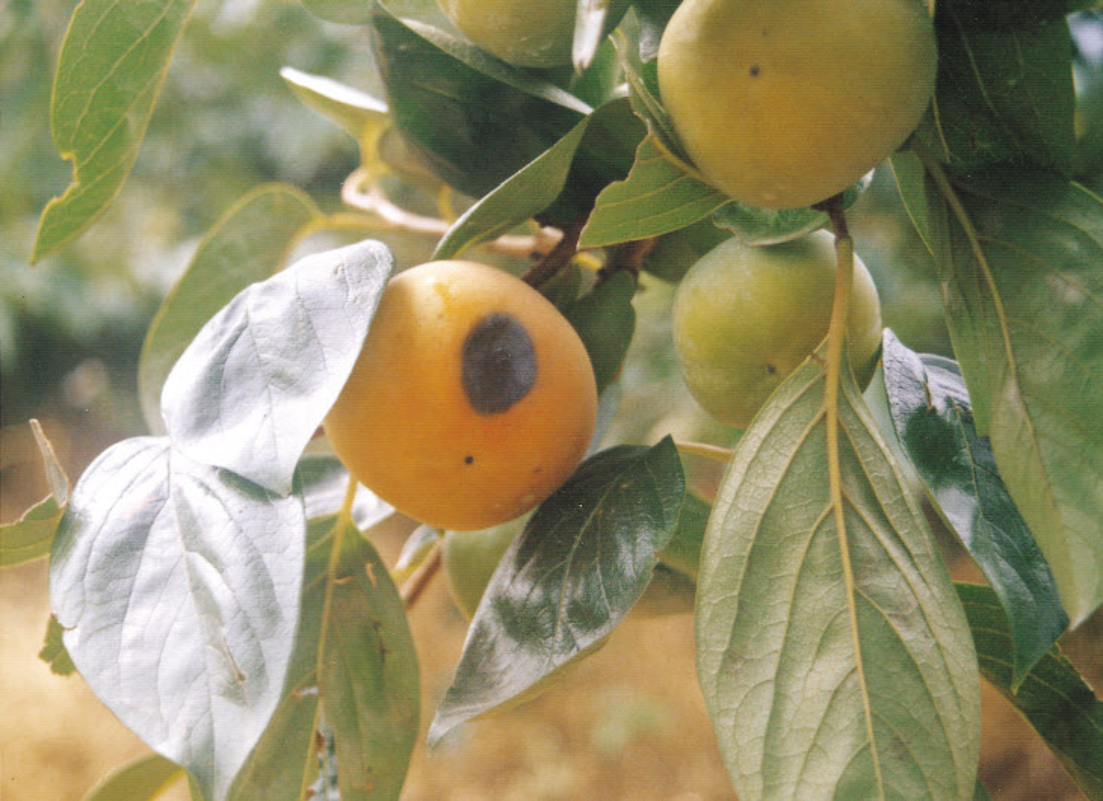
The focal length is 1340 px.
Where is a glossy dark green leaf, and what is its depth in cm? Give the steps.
Position in the image: (973, 494)
Endpoints: (889, 331), (1049, 649)
Size in pixels = √((1049 - 889)² + (649 - 331)²) = 356 px
True size ≈ 8.6 cm
Distance = focal length × true size / size in pixels = 1340 × 8.6 / 356 = 32.4 cm
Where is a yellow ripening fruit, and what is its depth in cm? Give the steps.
Position in the image: (464, 398)
Endpoints: (422, 522), (506, 274)
Size in pixels = √((506 - 422)² + (522 - 274)²) = 262 px
True size ≈ 6.5 cm
Distance = focal length × true size / size in pixels = 1340 × 6.5 / 262 = 33.2 cm
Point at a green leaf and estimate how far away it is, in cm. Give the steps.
Position in the image: (831, 617)
Endpoints: (783, 384), (871, 795)
Size in pixels = √((871 - 783)² + (795 - 384)²) = 420 px
True size ≈ 9.5 cm
Distance = focal length × true size / size in pixels = 1340 × 9.5 / 420 = 30.3 cm
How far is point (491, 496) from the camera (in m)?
0.341
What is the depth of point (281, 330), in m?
0.311
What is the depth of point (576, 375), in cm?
34.7
